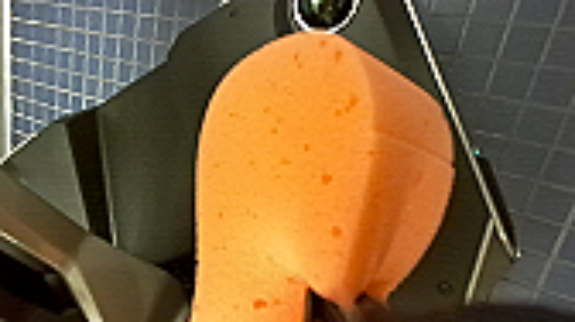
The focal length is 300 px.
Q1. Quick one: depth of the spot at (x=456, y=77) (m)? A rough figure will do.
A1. Around 0.45 metres

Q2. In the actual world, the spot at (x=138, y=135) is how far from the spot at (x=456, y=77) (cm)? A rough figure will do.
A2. Around 46 centimetres

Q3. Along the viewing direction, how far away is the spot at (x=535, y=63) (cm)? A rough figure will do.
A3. Around 41 centimetres

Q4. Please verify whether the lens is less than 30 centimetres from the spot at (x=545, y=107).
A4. Nope

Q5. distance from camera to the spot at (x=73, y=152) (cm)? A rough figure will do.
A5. Around 40 centimetres

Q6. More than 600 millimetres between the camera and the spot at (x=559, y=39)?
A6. Nope

